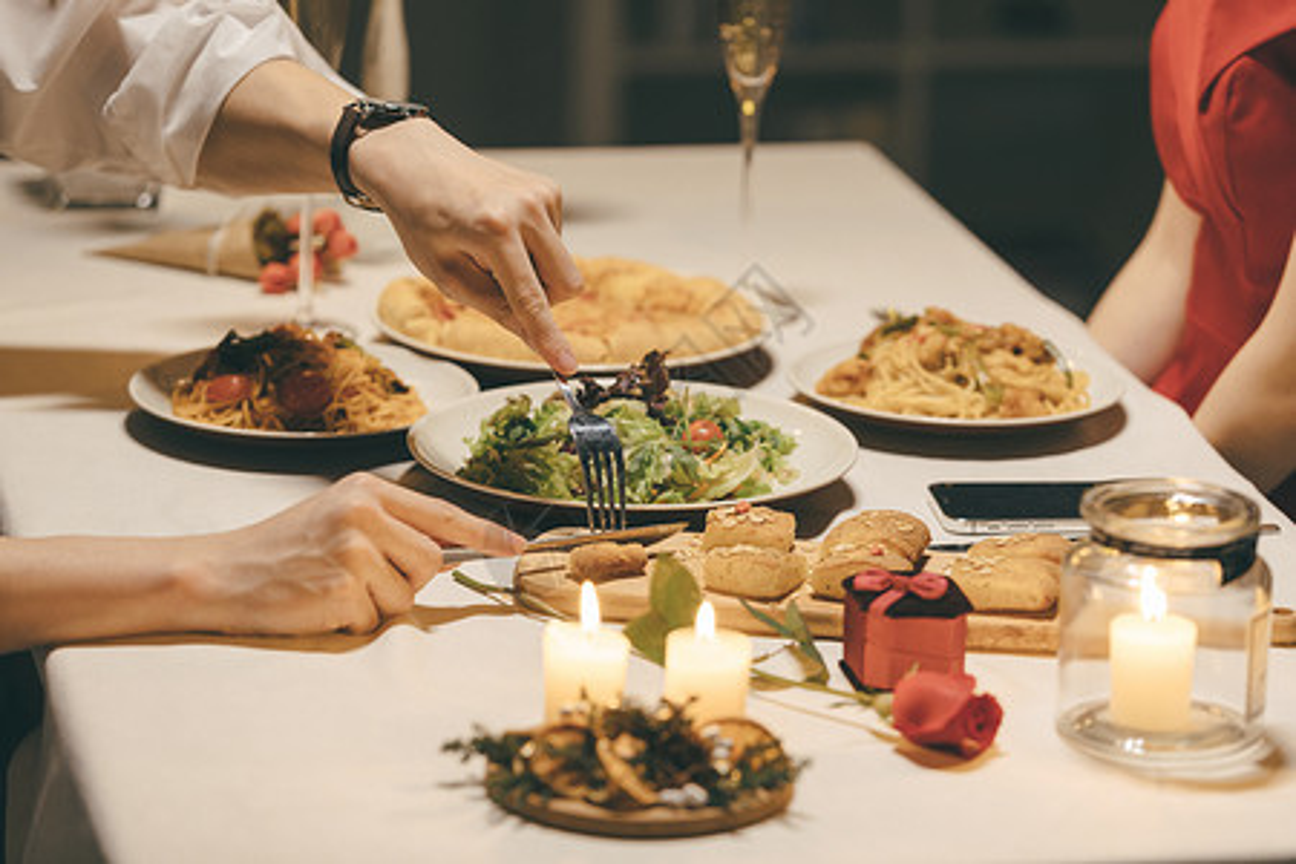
**Quick check: width of the glass jar in feet?**
0.3

**How far off is the pasta with sauce at pixel x=954, y=370 from the lit candle at pixel x=1153, y=663 in feet?**
1.8

**Bigger object, the pasta with sauce at pixel x=954, y=370 or the white plate at pixel x=790, y=419? answer pls**
white plate

**Which is farther away in this picture, the lit candle at pixel x=1153, y=663 or the pasta with sauce at pixel x=954, y=370?**
pasta with sauce

**More than 0.066 ft wide: is that true of the lit candle at pixel x=1153, y=663? Return a boolean.**
True

